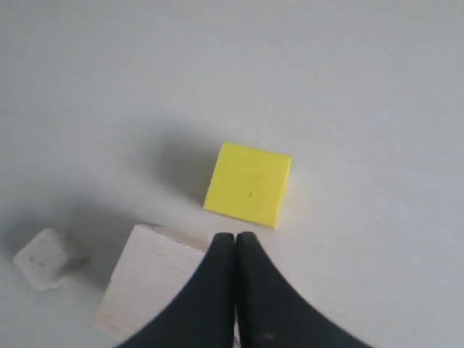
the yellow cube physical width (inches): 2
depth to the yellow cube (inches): 11
